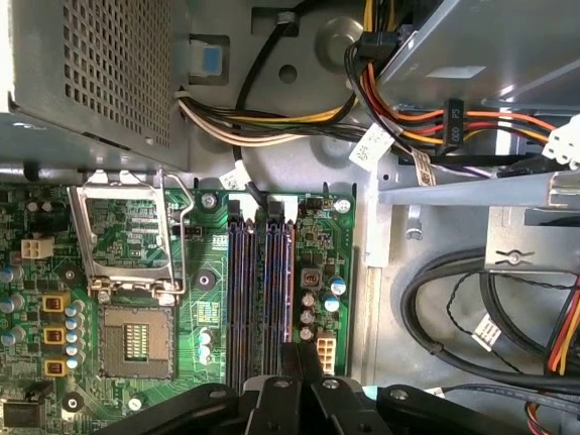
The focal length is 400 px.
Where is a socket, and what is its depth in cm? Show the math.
Pixel: (132, 338)
Edges: (102, 342), (174, 344)
Size in the image = √((174 - 102)² + (344 - 342)²) = 72 px
True size ≈ 4.0 cm
Distance = focal length · true size / size in the image = 400 · 4.0 / 72 = 22.2 cm
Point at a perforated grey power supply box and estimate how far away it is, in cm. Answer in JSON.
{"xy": [98, 72], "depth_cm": 10.7}
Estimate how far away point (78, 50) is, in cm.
9.5
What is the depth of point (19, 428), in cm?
23.0
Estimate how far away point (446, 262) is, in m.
0.23
